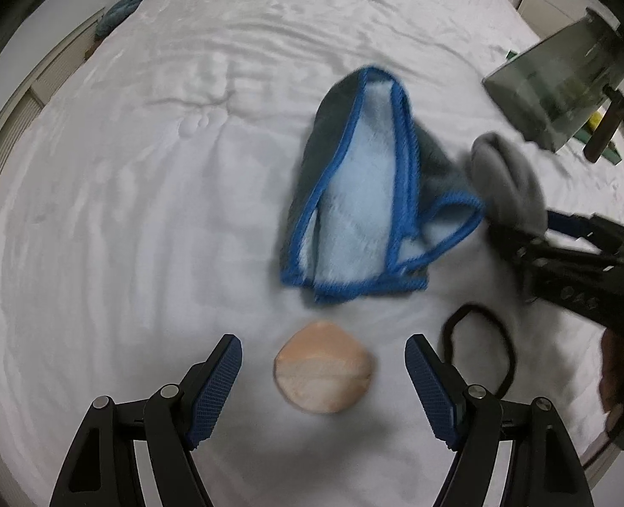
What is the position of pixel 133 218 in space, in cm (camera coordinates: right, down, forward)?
(-14.2, -3.0, 17.1)

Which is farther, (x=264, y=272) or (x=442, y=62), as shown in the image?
(x=442, y=62)

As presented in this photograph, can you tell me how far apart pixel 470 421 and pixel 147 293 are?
0.625ft

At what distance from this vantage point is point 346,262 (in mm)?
135

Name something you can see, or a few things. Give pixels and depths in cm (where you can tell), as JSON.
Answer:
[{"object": "peach powder puff", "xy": [323, 376], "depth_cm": 14.4}, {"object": "black hair band", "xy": [480, 348]}, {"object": "teal cloth", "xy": [116, 15]}]

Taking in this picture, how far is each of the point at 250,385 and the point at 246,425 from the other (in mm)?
28

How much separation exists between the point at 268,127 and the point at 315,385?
0.653ft

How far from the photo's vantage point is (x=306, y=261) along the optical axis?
0.466 feet

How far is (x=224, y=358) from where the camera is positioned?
0.296 feet

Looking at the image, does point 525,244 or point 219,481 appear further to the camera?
point 525,244

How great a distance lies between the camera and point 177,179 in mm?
183

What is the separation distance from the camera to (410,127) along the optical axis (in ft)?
0.47

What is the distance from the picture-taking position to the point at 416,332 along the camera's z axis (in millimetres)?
154

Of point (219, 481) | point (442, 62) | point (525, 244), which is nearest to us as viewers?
point (219, 481)

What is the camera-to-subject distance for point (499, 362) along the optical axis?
0.15 metres

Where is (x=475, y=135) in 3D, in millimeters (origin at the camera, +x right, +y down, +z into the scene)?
(168, -126, 213)

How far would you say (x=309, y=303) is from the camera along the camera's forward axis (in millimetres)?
159

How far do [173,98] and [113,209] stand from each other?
5.40 inches
